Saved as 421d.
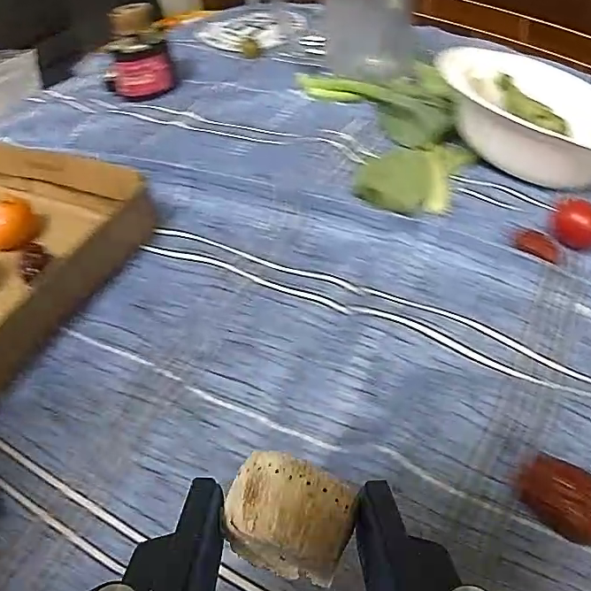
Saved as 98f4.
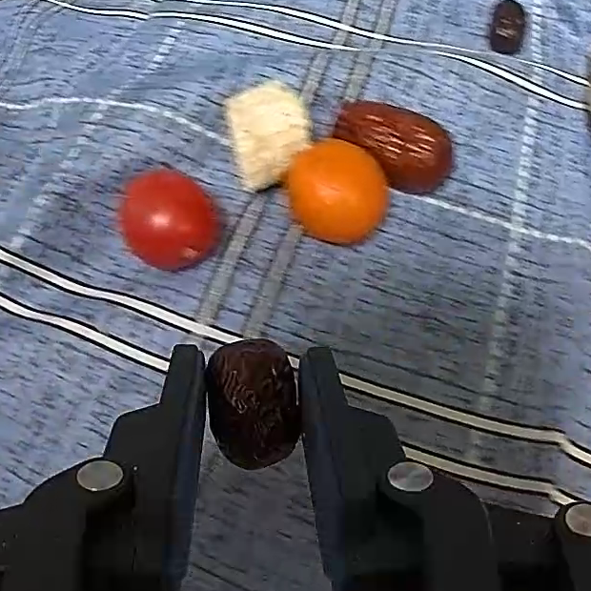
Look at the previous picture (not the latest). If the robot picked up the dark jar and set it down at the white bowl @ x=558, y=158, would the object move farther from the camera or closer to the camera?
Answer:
closer
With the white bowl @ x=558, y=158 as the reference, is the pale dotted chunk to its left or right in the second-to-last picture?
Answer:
left
